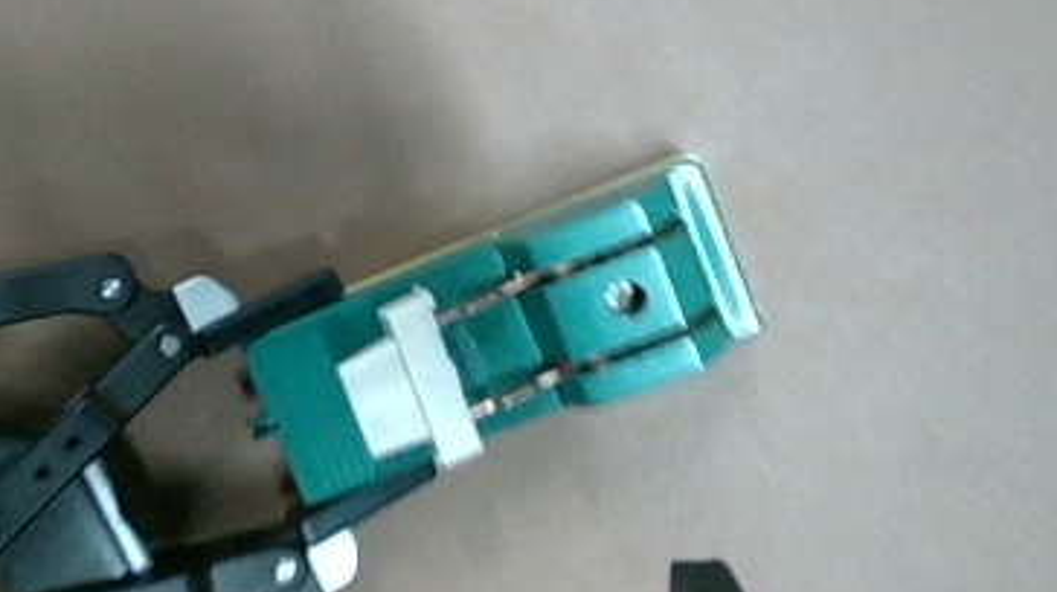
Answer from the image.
the green load switch width estimate: 4.4 cm.
longest side of the green load switch: 12.3 cm.
camera depth of the green load switch: 25.1 cm.
